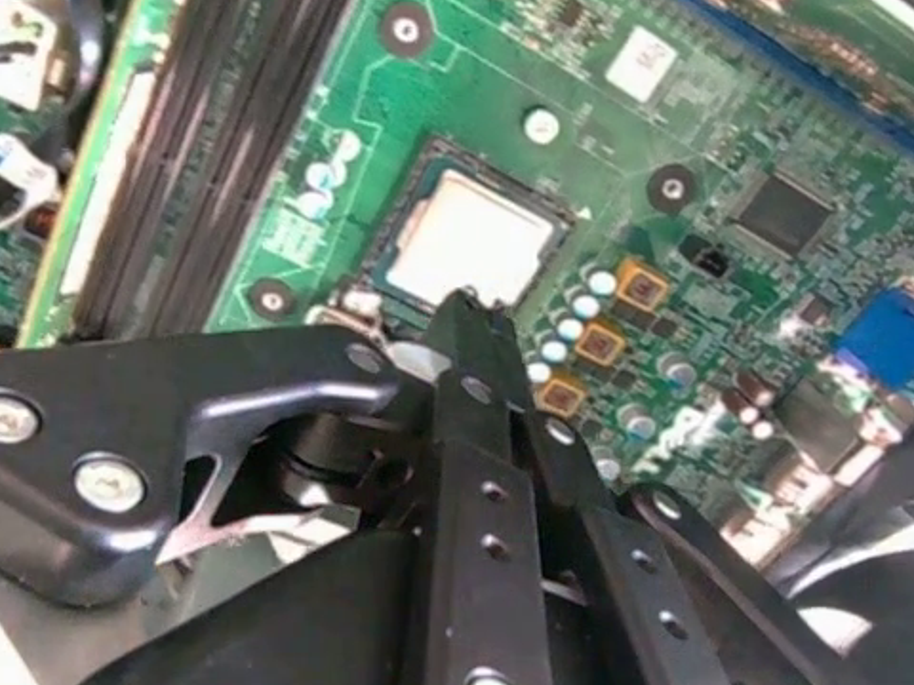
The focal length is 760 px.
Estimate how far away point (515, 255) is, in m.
0.19
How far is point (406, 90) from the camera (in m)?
0.18
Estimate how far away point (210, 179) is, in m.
0.18
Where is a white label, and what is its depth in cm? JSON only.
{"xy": [646, 59], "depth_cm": 17.4}
